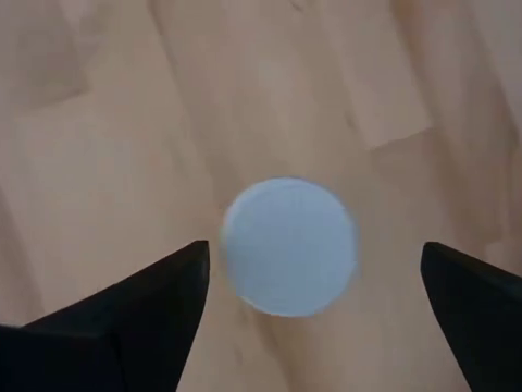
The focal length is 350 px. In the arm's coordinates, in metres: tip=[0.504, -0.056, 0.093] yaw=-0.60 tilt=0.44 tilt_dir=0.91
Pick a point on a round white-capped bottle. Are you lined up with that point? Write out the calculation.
Round white-capped bottle: at (290, 247)
Spot straight below the gripper: (323, 260)
Gap right in the image ≈ -0.010 m
Gap up in the image ≈ 0.004 m
Image right, in the arm's axes = (cos(yaw), sin(yaw)) = (cos(-0.60), sin(-0.60)) = (0.825, -0.565)
Image up, in the arm's axes = (-sin(yaw), cos(yaw)) = (0.565, 0.825)
Move = gap right × image right + gap up × image up = -0.010 × (0.825, -0.565) + 0.004 × (0.565, 0.825) = (-0.006, 0.009) m
New position = tip + move = (0.504, -0.056) + (-0.006, 0.009) = (0.498, -0.047) m
Distance to move = √((-0.006)² + 0.009²) = 0.011 m
Lined up (within 0.02 m)? 0.011 < 0.02, so yes
